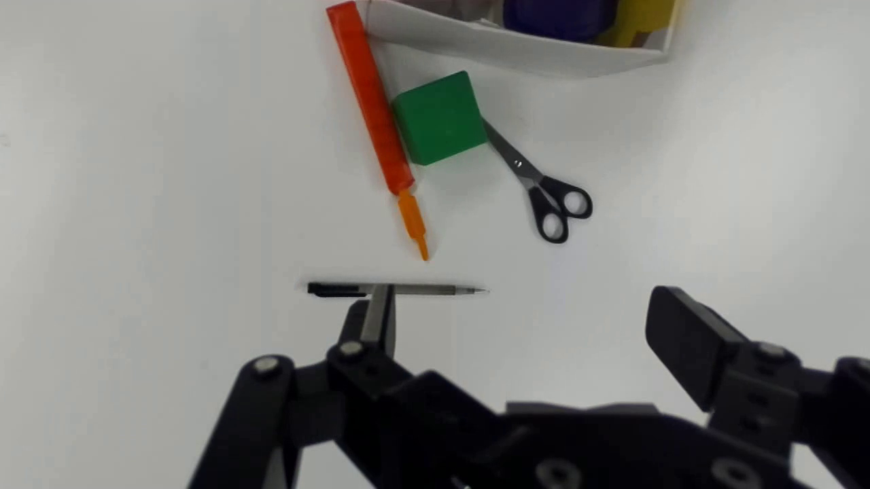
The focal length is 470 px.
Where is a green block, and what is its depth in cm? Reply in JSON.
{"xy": [436, 111], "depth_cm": 31.3}
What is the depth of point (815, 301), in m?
0.452
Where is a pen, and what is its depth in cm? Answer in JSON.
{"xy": [324, 289], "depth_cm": 37.1}
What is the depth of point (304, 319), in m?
0.379
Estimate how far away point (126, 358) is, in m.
0.362
